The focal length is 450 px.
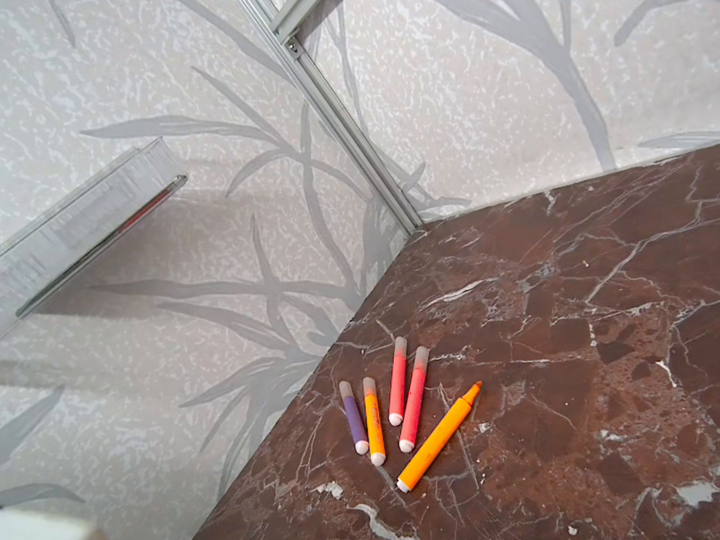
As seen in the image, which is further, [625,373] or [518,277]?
[518,277]

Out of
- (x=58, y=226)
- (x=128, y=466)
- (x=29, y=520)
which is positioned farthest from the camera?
(x=128, y=466)

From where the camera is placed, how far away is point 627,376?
340 millimetres

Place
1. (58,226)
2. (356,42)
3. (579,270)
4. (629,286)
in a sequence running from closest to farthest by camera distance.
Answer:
(629,286) → (579,270) → (58,226) → (356,42)

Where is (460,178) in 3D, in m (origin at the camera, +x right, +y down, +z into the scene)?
(0.173, -0.142, 0.778)

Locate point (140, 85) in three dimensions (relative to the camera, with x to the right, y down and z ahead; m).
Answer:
(-0.312, -0.243, 0.688)

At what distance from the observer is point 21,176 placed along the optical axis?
1.976 feet

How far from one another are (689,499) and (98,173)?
664 mm

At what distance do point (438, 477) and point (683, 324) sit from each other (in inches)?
9.22

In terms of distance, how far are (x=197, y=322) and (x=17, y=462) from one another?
0.879 feet

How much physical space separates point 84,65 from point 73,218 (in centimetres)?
24.4

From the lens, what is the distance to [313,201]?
82.1 centimetres

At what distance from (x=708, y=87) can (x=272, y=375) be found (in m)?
0.68

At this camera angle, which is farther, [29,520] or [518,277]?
[518,277]

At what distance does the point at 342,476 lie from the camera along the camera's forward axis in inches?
19.00

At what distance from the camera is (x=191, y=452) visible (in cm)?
67.1

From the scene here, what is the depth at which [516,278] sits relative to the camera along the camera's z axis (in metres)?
0.54

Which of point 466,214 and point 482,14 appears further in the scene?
point 466,214

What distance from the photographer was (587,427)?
1.089 feet

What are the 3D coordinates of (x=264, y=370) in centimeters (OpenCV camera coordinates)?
(-15.5, 15.8, 74.3)

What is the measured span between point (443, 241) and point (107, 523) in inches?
24.42

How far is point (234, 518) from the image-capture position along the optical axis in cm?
56.5

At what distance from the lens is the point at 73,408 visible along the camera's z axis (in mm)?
602
